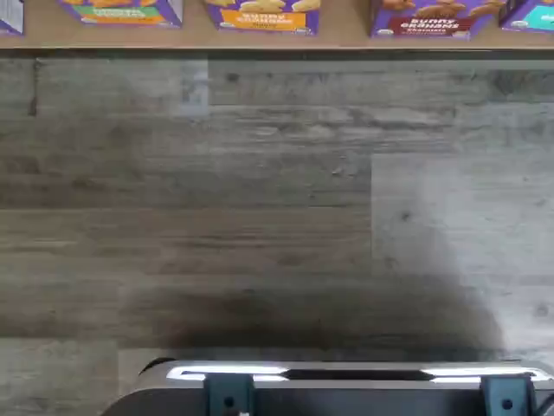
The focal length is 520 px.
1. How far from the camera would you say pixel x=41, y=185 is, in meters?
I'd say 0.802 meters.
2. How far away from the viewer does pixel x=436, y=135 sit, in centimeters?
Its depth is about 79.0 centimeters.
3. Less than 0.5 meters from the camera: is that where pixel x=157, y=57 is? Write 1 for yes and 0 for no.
0
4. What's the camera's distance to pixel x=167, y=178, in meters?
Approximately 0.798 meters.
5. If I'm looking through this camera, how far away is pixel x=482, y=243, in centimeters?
The depth is 79.0 centimeters.
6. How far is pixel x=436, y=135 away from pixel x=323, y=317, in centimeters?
Best guess: 32.4 centimeters.
